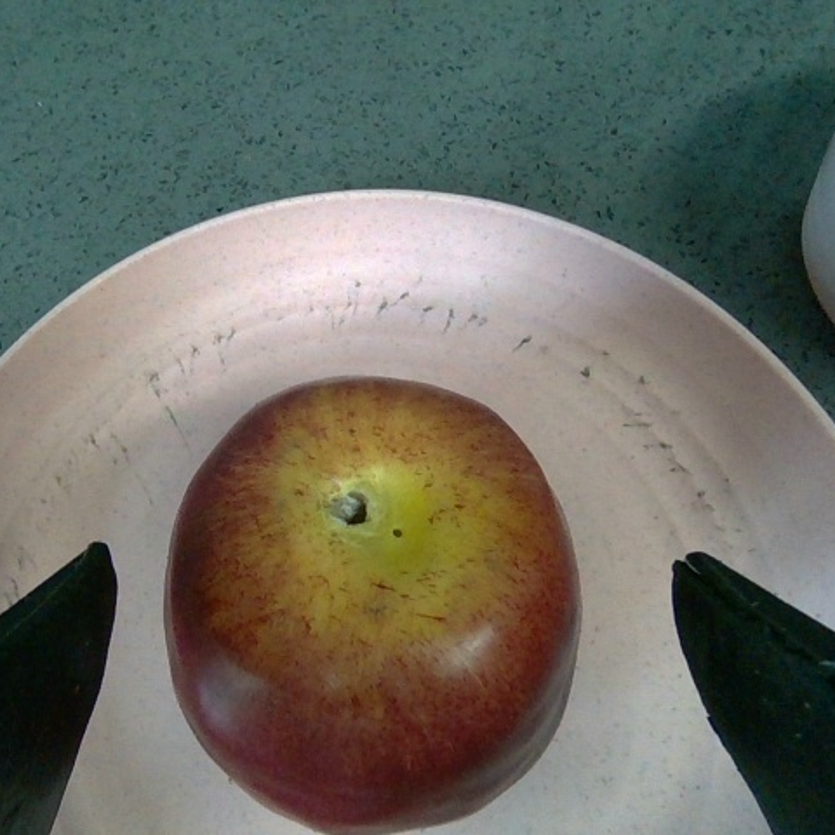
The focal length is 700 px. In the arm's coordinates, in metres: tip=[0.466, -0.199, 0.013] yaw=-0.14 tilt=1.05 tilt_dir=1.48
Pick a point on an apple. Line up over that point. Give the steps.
Apple: at (373, 599)
Spot straight below the gripper: (384, 574)
Error right in the image ~ -0.001 m
Error up in the image ~ -0.004 m
Image right, in the arm's axes = (cos(yaw), sin(yaw)) = (cos(-0.14), sin(-0.14)) = (0.990, -0.140)
Image up, in the arm's axes = (-sin(yaw), cos(yaw)) = (0.140, 0.990)
Move = error right * image right + error up * image up = -0.001 * (0.990, -0.140) + (-0.004) * (0.140, 0.990) = (-0.002, -0.004) m
Goal = tip + move = (0.466, -0.199) + (-0.002, -0.004) = (0.464, -0.203) m
Length of the move = sqrt((-0.002)**2 + (-0.004)**2) = 0.004 m
Lined up before the move (within 0.02 m)? 0.004 < 0.02, so yes
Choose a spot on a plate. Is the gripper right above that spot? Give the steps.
Plate: at (679, 442)
Spot straight below the gripper: (384, 574)
Error right in the image ~ 0.075 m
Error up in the image ~ 0.052 m
Image right, in the arm's axes = (cos(yaw), sin(yaw)) = (cos(-0.14), sin(-0.14)) = (0.990, -0.140)
Image up, in the arm's axes = (-sin(yaw), cos(yaw)) = (0.140, 0.990)
Move = error right * image right + error up * image up = 0.075 * (0.990, -0.140) + 0.052 * (0.140, 0.990) = (0.082, 0.041) m
Goal = tip + move = (0.466, -0.199) + (0.082, 0.041) = (0.548, -0.158) m
Length of the move = sqrt(0.082**2 + 0.041**2) = 0.092 m
Lined up (within 0.02 m)? 0.092 >= 0.02, so no
